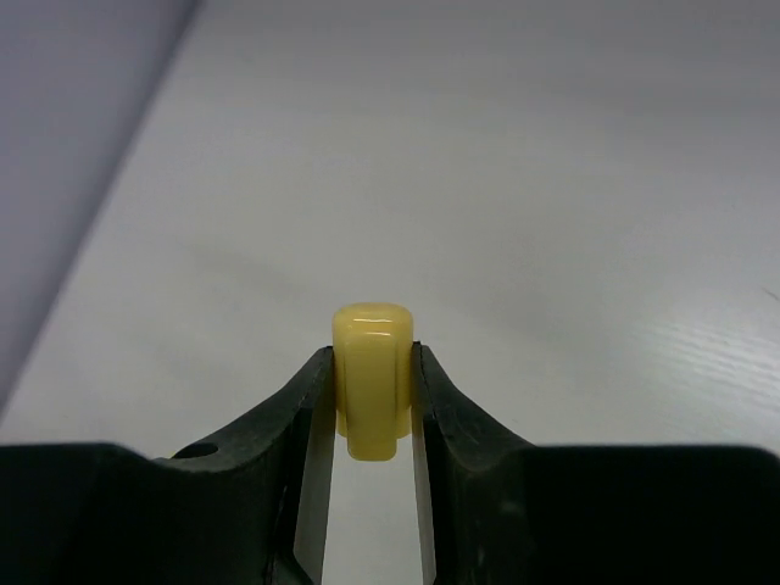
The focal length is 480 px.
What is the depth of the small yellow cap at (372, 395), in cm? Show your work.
Physical span ≈ 4.8 cm
Endpoints: (372, 302), (372, 461)
Span in the image = 461 − 302 = 159 px
Depth = focal length × physical span ÷ span in the image = 480 × 4.8 ÷ 159 = 14.5 cm
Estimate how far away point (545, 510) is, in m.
0.03
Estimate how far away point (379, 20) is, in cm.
45.7
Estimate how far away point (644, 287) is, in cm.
30.1
